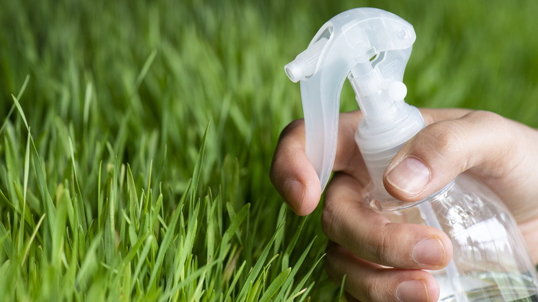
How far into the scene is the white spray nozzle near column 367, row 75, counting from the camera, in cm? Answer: 26.4 centimeters.
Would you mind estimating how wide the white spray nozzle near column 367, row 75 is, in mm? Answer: 49 millimeters.
